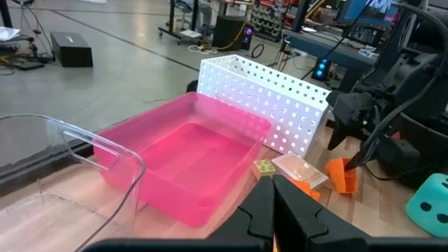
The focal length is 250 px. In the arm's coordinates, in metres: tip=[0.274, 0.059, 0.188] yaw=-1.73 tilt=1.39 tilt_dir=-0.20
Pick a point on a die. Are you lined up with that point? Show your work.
Die: at (443, 207)
Going straight down, the gripper lands: below the image
Offset right in the image: about 0.346 m
Offset up in the image: about 0.205 m
Image right, in the arm's axes = (cos(yaw), sin(yaw)) = (cos(-1.73), sin(-1.73)) = (-0.159, -0.987)
Image up, in the arm's axes = (-sin(yaw), cos(yaw)) = (0.987, -0.159)
Move = offset right * image right + offset up * image up = 0.346 * (-0.159, -0.987) + 0.205 * (0.987, -0.159) = (0.147, -0.374) m
Goal = tip + move = (0.274, 0.059) + (0.147, -0.374) = (0.421, -0.315) m
Length of the move = sqrt(0.147^2 + (-0.374)^2) = 0.402 m
Lined up (within 0.02 m)? 0.402 >= 0.02, so no
